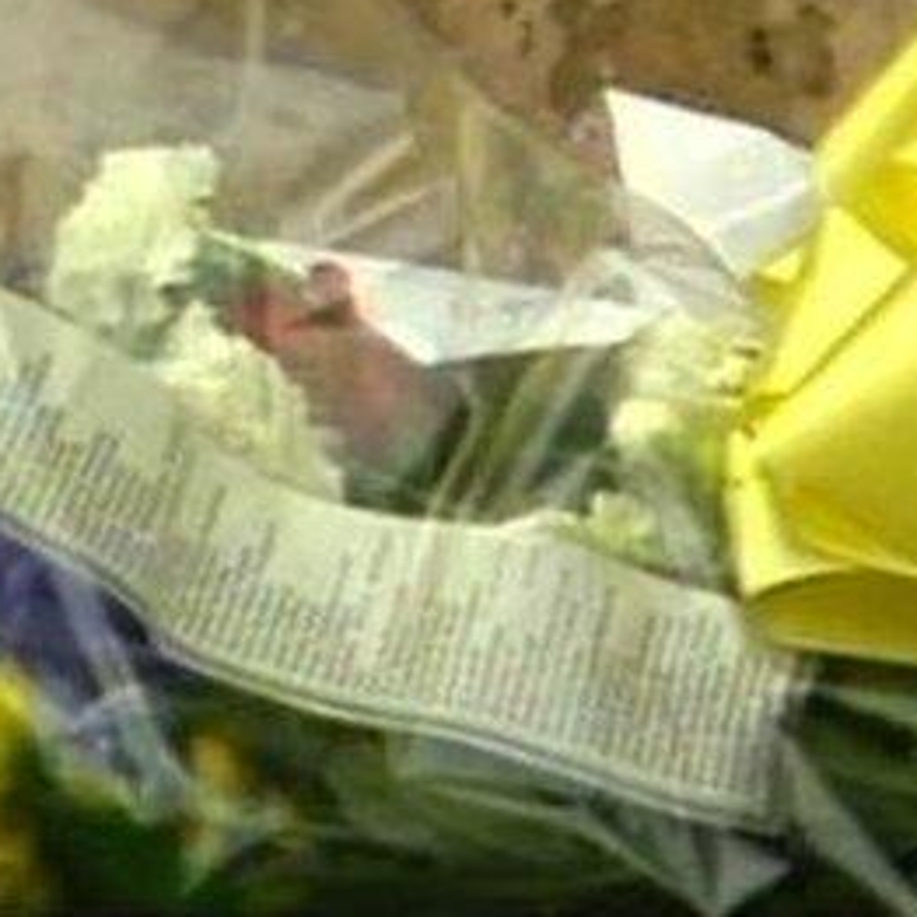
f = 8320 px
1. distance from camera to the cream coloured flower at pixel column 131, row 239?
Approximately 2.08 m
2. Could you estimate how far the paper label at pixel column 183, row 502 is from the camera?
Approximately 2.02 m
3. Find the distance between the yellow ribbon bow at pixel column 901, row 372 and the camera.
Approximately 2.01 m
